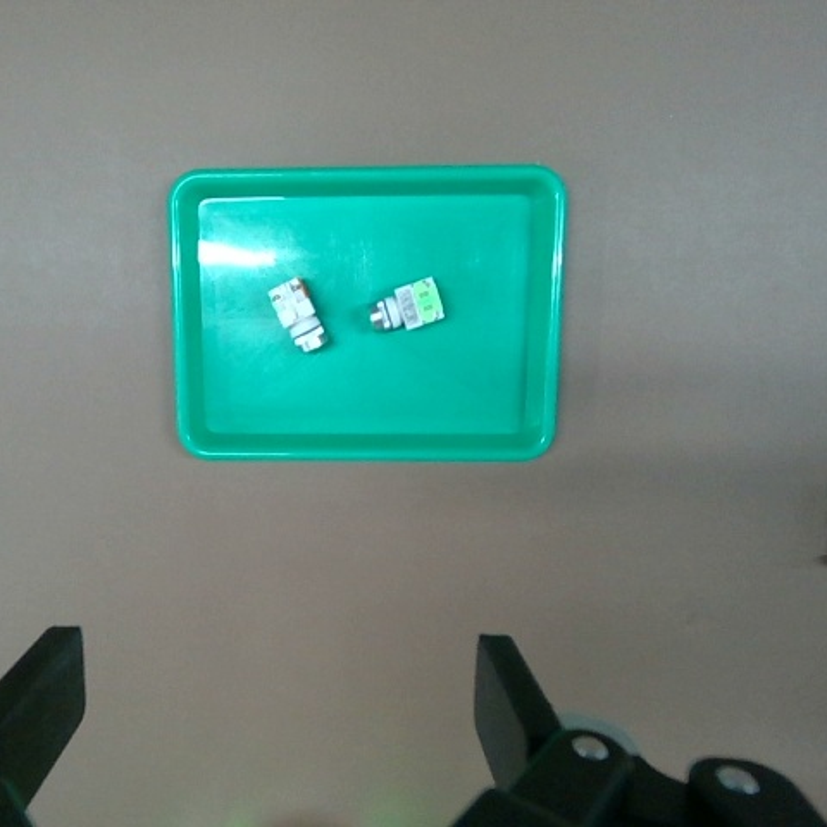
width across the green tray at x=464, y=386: 33.3 centimetres
